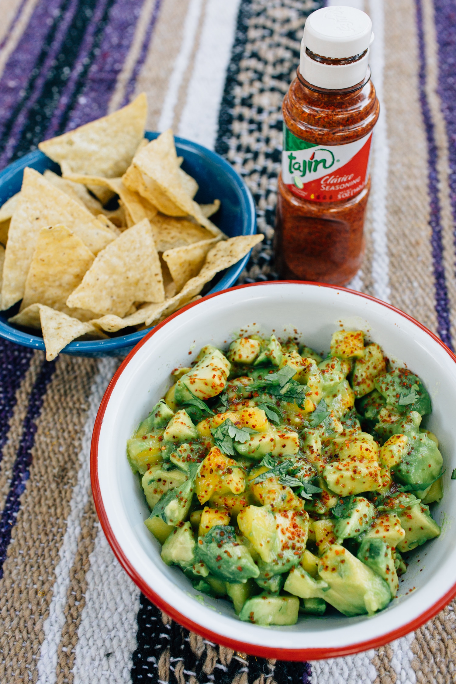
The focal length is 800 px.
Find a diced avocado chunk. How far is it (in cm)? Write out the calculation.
Pixel: (341, 584)
Edge pixels: (290, 573), (389, 594)
Apparent span = sqrt((389 - 290)^2 + (594 - 573)^2) = 101 px
Physical span ≈ 4.4 cm
Distance = focal length * physical span / apparent span = 800 * 4.4 / 101 = 34.9 cm
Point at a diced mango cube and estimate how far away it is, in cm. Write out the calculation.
Pixel: (219, 476)
Edge pixels: (196, 492), (236, 464)
Apparent span = sqrt((236 - 196)^2 + (492 - 464)^2) = 49 px
Physical span ≈ 2.3 cm
Distance = focal length * physical span / apparent span = 800 * 2.3 / 49 = 37.6 cm
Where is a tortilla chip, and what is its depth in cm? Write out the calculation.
Pixel: (208, 272)
Edge pixels: (146, 324), (260, 234)
Apparent span = sqrt((260 - 146)^2 + (324 - 234)^2) = 145 px
Physical span ≈ 8.4 cm
Distance = focal length * physical span / apparent span = 800 * 8.4 / 145 = 46.3 cm
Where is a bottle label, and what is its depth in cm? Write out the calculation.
Pixel: (325, 168)
Edge pixels: (281, 166), (368, 170)
Apparent span = sqrt((368 - 281)^2 + (170 - 166)^2) = 87 px
Physical span ≈ 4.7 cm
Distance = focal length * physical span / apparent span = 800 * 4.7 / 87 = 43.2 cm
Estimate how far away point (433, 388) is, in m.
0.408
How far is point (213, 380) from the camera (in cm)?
40.2
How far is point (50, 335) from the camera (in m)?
0.439
